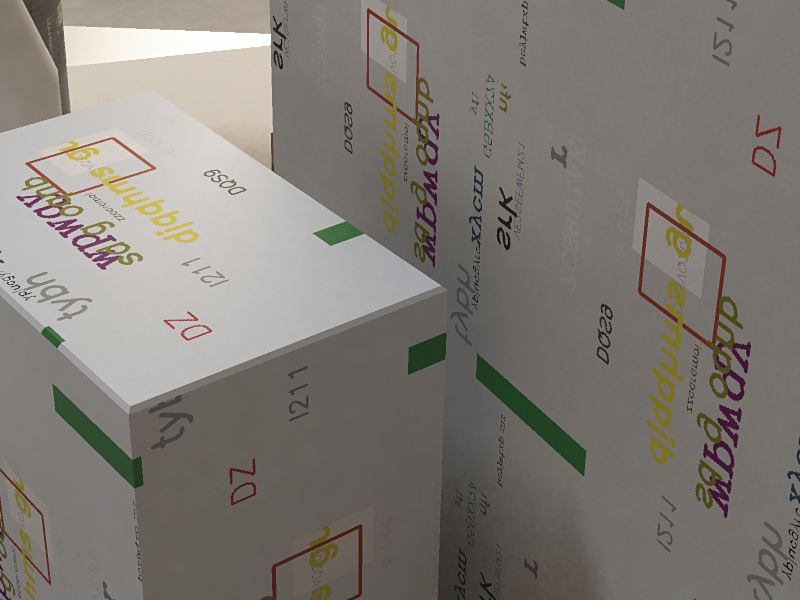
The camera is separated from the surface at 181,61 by 76.2 centimetres.
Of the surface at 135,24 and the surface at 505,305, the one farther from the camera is the surface at 135,24.
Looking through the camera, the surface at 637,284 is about 27.5 centimetres away.
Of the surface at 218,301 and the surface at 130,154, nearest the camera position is the surface at 218,301.
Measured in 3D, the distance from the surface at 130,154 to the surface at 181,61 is 43.3 centimetres.
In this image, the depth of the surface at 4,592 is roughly 34.4 centimetres.
